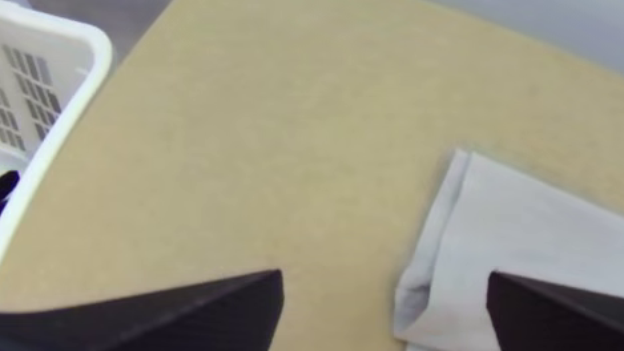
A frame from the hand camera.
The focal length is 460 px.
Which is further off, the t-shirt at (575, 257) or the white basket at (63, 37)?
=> white basket
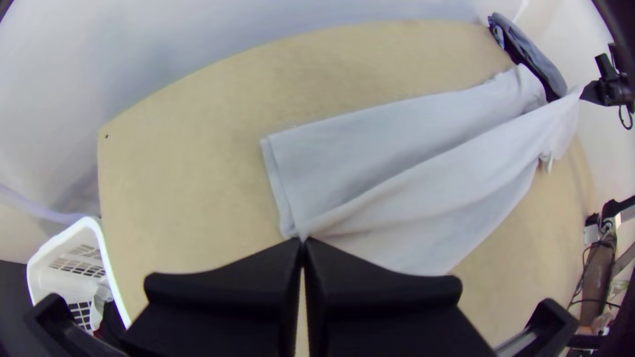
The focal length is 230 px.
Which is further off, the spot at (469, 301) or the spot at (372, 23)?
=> spot at (372, 23)
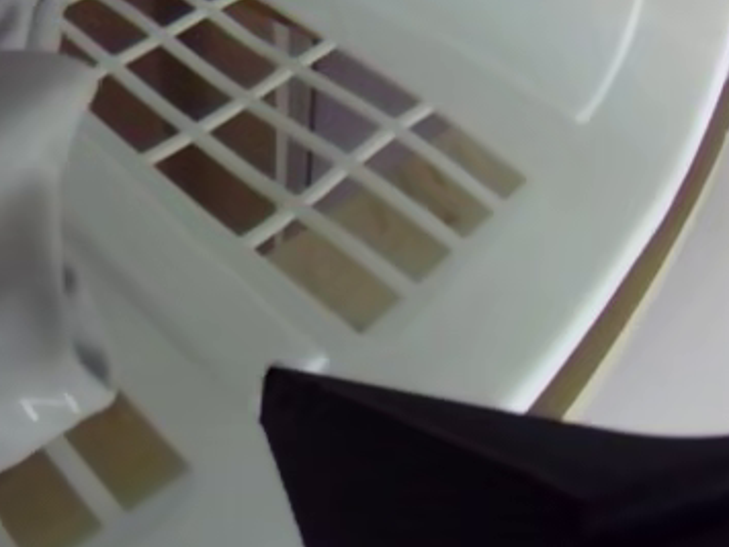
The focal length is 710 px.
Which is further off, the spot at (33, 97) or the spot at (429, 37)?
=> spot at (429, 37)
